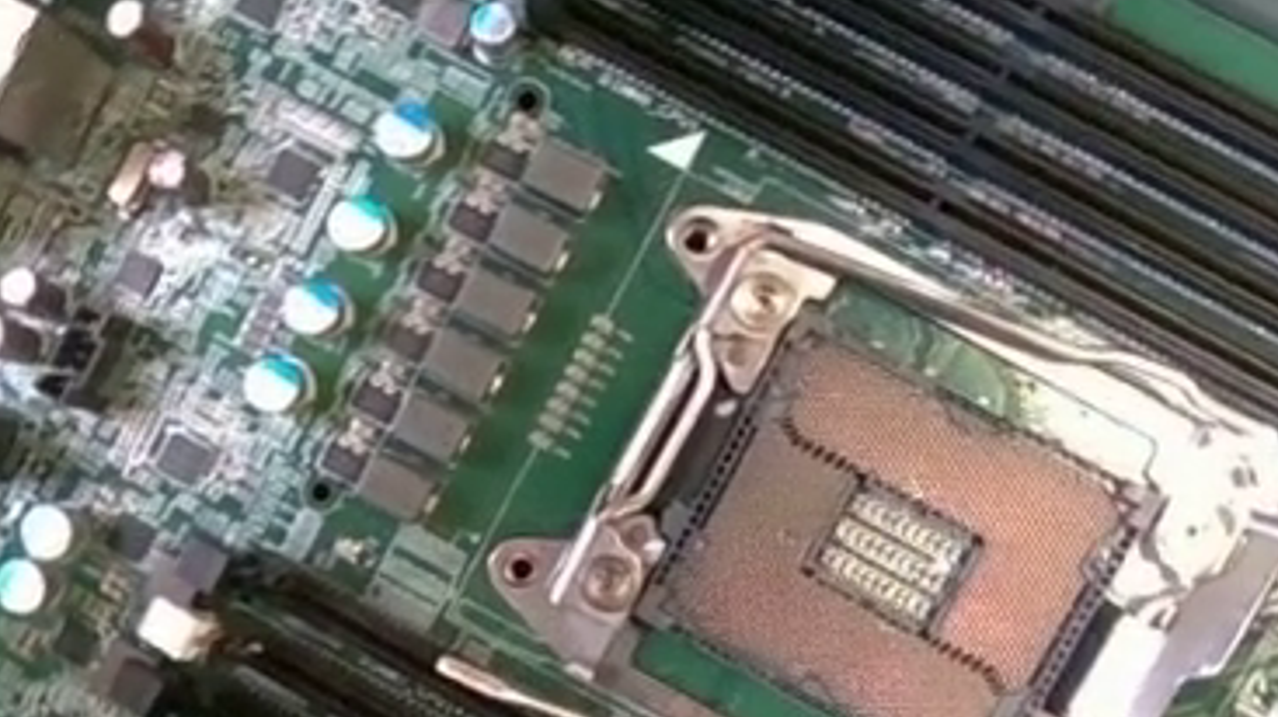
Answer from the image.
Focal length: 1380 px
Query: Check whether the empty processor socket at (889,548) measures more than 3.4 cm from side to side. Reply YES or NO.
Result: YES.
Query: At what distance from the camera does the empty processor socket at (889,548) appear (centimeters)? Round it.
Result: Estimated at 20 cm.
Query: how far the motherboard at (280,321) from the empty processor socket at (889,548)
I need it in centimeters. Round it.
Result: 10 cm
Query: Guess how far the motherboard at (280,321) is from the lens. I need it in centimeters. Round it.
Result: Looks like 21 cm.
